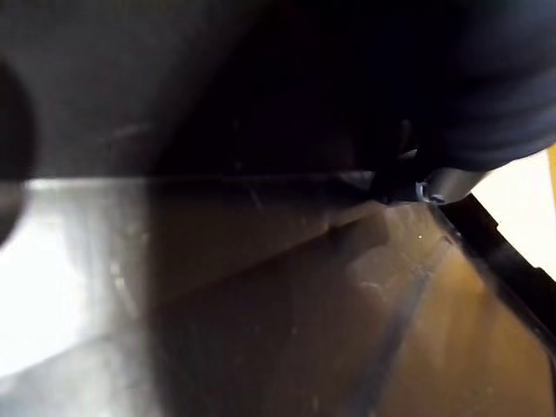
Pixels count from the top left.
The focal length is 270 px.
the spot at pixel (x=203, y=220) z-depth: 62 mm
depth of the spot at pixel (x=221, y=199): 66 mm
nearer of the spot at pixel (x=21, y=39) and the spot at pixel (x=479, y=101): The spot at pixel (x=21, y=39)
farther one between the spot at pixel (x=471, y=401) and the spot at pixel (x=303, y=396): The spot at pixel (x=471, y=401)
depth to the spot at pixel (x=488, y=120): 64 mm
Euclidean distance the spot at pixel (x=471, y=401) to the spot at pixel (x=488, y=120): 95 mm
